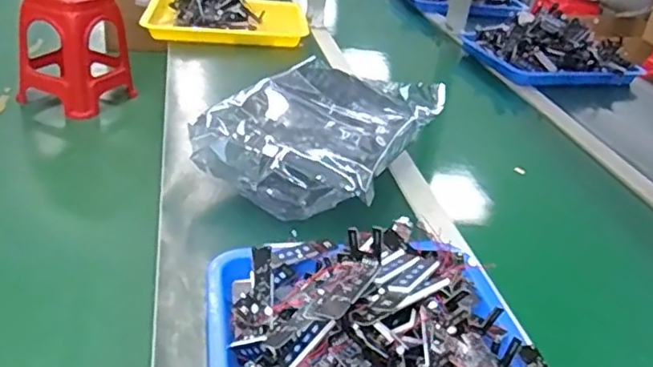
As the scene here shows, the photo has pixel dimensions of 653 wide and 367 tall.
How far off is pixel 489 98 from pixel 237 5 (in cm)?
59.0

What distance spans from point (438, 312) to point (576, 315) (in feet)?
2.94

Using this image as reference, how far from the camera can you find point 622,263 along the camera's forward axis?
115.9 cm

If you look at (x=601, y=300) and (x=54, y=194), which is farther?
(x=54, y=194)

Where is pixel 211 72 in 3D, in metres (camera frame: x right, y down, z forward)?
(-0.239, -0.231, 1.309)

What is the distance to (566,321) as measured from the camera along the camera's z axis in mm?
1241

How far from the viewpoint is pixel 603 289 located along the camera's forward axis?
1.19 metres

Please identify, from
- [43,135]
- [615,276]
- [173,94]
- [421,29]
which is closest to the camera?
[615,276]

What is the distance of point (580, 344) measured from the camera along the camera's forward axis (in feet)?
3.94

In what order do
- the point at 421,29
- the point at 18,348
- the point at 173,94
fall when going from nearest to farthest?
the point at 173,94
the point at 18,348
the point at 421,29

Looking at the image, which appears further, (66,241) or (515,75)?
(66,241)

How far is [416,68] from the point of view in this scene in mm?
1703

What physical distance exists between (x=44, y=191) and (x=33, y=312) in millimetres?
543

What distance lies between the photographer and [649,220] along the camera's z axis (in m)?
1.12

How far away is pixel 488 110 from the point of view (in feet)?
4.69

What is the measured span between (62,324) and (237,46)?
84.0cm

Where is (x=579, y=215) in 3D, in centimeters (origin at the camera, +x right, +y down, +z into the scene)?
(50.1, 6.3, 124.8)

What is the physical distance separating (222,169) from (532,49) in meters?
0.79

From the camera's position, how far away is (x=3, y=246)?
1.80m

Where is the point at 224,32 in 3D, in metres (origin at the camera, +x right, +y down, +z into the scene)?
(-0.205, -0.304, 1.267)

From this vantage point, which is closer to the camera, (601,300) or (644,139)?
(601,300)

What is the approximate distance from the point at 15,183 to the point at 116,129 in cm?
68.0

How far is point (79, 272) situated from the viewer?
5.589 ft
